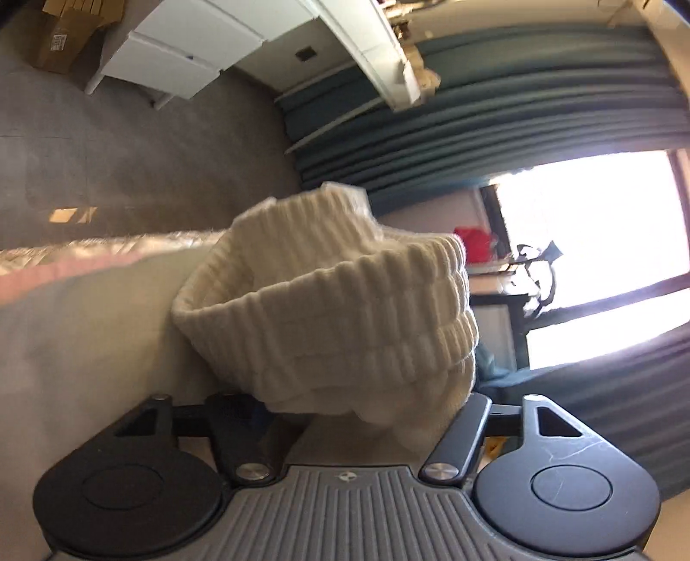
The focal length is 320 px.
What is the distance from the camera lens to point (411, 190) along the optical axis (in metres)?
1.500

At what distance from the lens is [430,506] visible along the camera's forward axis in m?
0.050

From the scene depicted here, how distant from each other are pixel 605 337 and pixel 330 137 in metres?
1.955

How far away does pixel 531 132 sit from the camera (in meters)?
1.230

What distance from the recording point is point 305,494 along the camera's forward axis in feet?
0.176

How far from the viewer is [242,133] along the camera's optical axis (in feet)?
4.226

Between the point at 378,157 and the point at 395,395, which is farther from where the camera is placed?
the point at 378,157

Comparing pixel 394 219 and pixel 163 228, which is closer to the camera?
pixel 163 228

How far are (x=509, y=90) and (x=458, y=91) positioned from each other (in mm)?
284

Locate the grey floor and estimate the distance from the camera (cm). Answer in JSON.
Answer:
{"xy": [130, 151], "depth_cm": 73.7}

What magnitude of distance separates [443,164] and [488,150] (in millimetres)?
241

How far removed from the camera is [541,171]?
4.641ft

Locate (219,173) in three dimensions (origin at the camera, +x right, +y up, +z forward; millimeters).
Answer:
(-510, 494, 1124)

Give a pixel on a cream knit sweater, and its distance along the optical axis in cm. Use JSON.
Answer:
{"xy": [328, 302], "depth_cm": 8.7}

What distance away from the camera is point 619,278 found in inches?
54.60

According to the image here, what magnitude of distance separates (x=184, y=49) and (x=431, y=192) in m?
1.261

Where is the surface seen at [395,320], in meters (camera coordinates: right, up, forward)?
(0.013, -0.006, 0.089)

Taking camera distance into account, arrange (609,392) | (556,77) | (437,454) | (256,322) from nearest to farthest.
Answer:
(437,454) < (256,322) < (556,77) < (609,392)

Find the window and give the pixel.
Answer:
[595, 259]

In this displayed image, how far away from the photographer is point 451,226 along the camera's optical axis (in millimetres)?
1553
